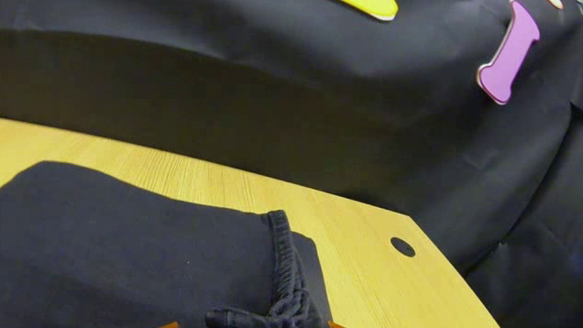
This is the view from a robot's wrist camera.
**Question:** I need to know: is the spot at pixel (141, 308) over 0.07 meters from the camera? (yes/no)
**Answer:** Yes

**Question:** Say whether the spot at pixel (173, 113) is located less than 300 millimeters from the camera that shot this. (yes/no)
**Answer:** No

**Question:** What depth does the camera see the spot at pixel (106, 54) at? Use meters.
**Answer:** That's 0.298 meters.

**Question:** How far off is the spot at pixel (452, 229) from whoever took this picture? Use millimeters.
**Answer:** That's 616 millimeters.

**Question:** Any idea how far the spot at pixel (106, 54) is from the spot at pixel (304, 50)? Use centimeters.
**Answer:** approx 25.3 centimeters

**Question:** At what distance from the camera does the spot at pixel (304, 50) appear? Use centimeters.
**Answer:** Roughly 36.0 centimeters from the viewpoint.

